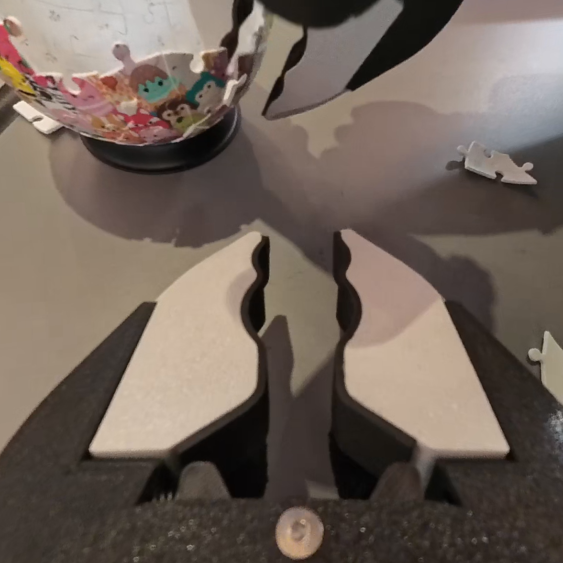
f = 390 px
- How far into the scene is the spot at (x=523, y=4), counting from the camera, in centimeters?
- 29.8 cm from the camera.
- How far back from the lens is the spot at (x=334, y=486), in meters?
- It's roughly 0.149 m from the lens.
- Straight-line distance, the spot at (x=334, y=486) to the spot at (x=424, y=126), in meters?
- Roughly 0.207 m.
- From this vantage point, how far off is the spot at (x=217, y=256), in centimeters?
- The camera is 11.3 cm from the spot at (x=217, y=256).
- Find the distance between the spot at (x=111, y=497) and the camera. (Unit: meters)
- Roughly 0.059 m from the viewpoint.
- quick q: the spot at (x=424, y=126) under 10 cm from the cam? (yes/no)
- no
